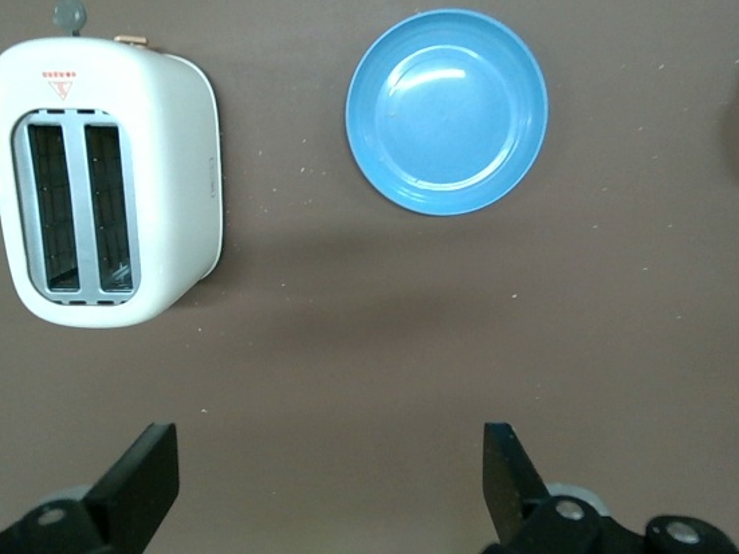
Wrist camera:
* **the white toaster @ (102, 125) L/R of the jaws:** Left
* **the white toaster forward distance from tips along the gripper's pointing direction:** 0.231 meters
* **L/R of the blue plate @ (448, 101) w.r.t. gripper:** Right
* **wrist image vertical delta from the tool axis to the white toaster:** 0.126 meters up
